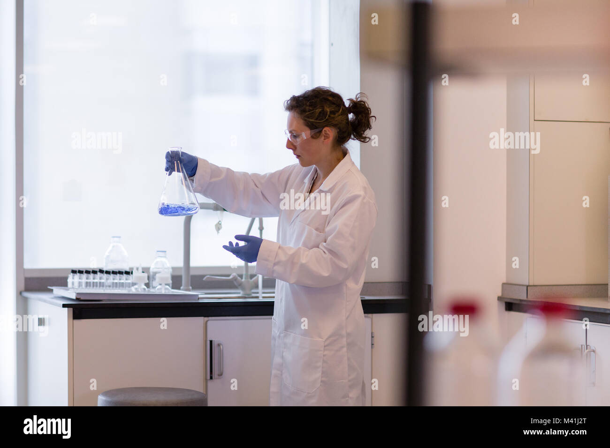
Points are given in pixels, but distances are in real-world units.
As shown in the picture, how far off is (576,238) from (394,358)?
203 centimetres

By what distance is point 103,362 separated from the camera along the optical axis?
1873 millimetres

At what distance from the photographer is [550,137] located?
2215mm

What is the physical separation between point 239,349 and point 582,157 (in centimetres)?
139

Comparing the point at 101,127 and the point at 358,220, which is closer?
the point at 358,220

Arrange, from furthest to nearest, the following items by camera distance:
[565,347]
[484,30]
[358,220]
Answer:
[565,347], [358,220], [484,30]

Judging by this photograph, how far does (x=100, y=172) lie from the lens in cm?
247

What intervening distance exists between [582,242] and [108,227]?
179 centimetres

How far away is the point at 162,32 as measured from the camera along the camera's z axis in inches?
100

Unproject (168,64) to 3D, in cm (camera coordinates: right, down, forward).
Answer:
(-56, -66, 255)

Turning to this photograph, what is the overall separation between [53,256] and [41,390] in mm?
540

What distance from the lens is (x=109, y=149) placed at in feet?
8.15

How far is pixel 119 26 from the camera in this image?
2.49 meters

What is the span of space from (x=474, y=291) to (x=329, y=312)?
922 millimetres

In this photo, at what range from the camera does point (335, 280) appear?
1482mm

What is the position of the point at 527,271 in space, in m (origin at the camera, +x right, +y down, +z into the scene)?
(0.79, 0.17, 2.21)

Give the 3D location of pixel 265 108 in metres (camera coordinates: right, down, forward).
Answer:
(-0.17, -0.49, 2.64)

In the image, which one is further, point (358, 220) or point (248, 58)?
point (248, 58)

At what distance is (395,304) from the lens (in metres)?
0.39

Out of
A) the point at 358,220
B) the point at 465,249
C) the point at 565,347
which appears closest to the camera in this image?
the point at 358,220

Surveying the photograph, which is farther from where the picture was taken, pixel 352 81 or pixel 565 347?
pixel 352 81

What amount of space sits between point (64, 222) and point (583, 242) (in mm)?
1944

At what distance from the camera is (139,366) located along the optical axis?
191cm
